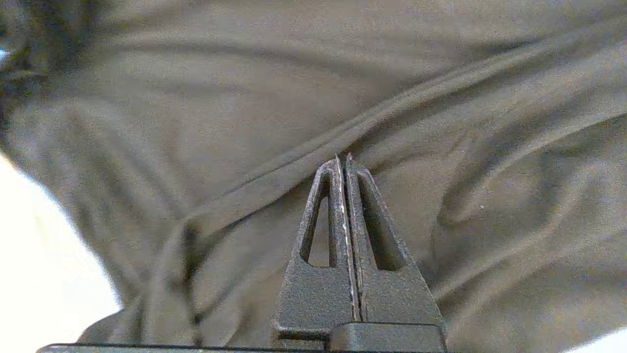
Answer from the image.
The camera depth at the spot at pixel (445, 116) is 14.8 centimeters.
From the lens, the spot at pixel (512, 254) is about 14.9 centimeters away.
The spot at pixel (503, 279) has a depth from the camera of 15.2 centimeters.
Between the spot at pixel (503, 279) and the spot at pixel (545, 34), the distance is 11.8 centimeters.
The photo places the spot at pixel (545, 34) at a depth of 14.9 centimeters.
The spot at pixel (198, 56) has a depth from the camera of 17.3 centimeters.
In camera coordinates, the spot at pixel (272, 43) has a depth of 16.8 centimeters.
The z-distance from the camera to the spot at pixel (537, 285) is 15.1 centimeters.
